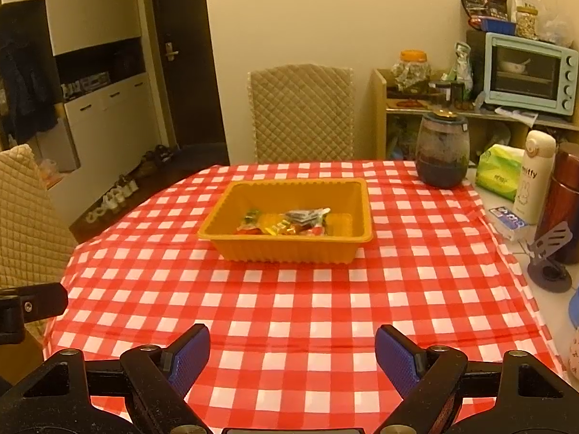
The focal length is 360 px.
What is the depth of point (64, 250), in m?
1.093
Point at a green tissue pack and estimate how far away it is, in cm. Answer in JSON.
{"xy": [499, 165], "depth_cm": 70.7}
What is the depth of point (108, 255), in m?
0.642
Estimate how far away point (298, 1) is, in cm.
131.8
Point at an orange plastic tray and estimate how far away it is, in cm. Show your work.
Position in the image: (215, 230)
Endpoints: (204, 221), (371, 221)
Apparent size = 371 - 204 = 167 px
Physical size ≈ 27.2 cm
Depth = focal length × physical size / apparent size = 360 × 27.2 / 167 = 58.6 cm
